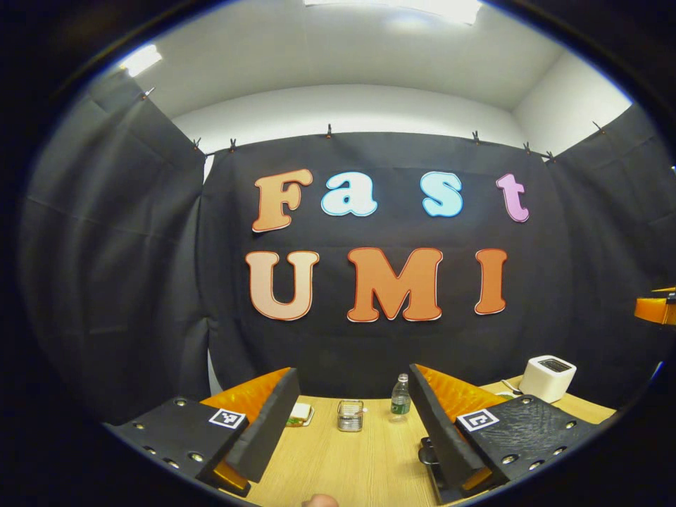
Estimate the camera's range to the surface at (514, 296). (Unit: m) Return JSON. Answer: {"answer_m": 0.742}
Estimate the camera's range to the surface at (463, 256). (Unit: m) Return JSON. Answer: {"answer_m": 0.799}
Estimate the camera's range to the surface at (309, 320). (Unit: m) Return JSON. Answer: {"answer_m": 0.858}
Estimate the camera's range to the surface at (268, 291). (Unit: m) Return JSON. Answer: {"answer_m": 0.891}
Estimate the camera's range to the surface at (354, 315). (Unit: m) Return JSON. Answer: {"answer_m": 0.836}
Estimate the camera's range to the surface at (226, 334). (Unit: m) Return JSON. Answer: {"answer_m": 0.866}
